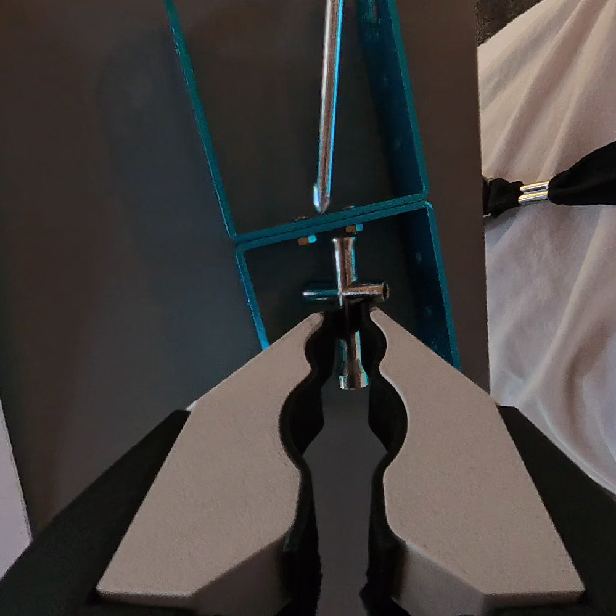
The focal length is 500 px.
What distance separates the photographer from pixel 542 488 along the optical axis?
0.073 m

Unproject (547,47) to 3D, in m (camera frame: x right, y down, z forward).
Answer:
(0.110, -0.116, 0.230)

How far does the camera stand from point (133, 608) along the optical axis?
6.2 cm

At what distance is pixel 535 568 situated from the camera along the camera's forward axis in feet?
0.200

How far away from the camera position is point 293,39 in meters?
0.155

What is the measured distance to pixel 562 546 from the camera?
2.50 inches

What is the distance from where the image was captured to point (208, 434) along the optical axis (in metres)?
0.090

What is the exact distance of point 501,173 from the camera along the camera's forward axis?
9.46 inches

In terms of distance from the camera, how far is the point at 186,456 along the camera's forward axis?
0.085 m

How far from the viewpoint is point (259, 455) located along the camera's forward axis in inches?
3.30
